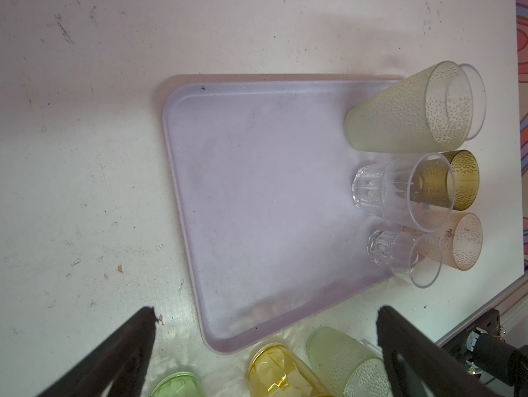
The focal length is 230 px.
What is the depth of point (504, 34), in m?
0.48
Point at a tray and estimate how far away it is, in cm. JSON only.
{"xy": [265, 161], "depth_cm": 26.8}
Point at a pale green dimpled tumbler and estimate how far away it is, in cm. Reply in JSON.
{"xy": [346, 366], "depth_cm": 24.6}
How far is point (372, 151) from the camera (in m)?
0.30
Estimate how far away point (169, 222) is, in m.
0.23
